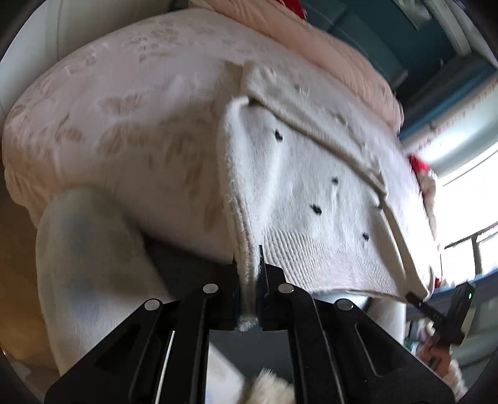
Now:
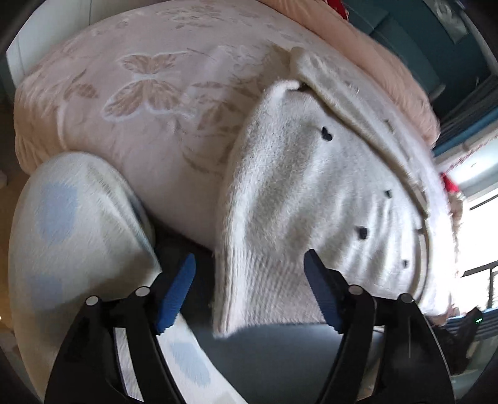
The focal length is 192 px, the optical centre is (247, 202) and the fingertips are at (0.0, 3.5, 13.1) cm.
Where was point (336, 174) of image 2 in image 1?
[286, 170]
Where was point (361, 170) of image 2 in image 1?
[306, 164]
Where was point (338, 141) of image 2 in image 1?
[286, 143]
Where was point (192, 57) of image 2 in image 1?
[155, 93]
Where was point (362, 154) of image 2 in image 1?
[308, 150]
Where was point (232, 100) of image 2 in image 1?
[190, 129]
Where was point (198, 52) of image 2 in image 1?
[159, 86]
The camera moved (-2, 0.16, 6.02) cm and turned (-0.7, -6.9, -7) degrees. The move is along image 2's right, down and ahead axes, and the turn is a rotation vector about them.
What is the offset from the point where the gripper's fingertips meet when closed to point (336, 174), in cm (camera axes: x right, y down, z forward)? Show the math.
Same point in image 1: (286, 170)
Lens distortion: too large to triangulate
Depth ≈ 21.3 cm
Right of the camera ≈ 10.7 cm
Down from the camera ≈ -3.4 cm
From the fingertips = (right, down, depth) − fingertips = (10.7, -3.4, 21.3) − (0.0, 3.5, 13.1) = (10.7, -6.9, 8.2) cm
If I closed now, would that point be between the fingertips? no
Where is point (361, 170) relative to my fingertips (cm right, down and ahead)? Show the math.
Same point in image 1: (306, 164)
Lens distortion: too large to triangulate
Depth ≈ 24.7 cm
Right of the camera ≈ 16.9 cm
Down from the camera ≈ -4.8 cm
From the fingertips = (right, down, depth) − fingertips = (16.9, -4.8, 24.7) − (0.0, 3.5, 13.1) = (16.9, -8.3, 11.6) cm
If I closed now, would that point be between the fingertips? no
